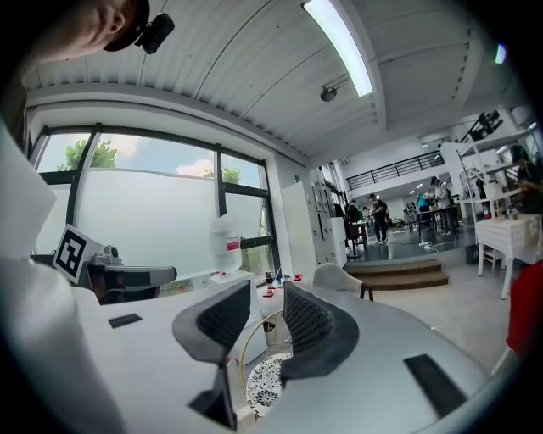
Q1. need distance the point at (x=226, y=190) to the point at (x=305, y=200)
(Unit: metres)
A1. 1.113 metres

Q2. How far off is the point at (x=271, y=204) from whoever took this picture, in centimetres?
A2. 220.5 centimetres

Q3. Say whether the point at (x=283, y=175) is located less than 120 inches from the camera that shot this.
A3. yes

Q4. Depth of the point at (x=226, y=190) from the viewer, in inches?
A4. 66.6 inches

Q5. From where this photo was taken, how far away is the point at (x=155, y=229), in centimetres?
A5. 109.6 centimetres

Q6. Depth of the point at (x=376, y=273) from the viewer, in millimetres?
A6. 1740 millimetres

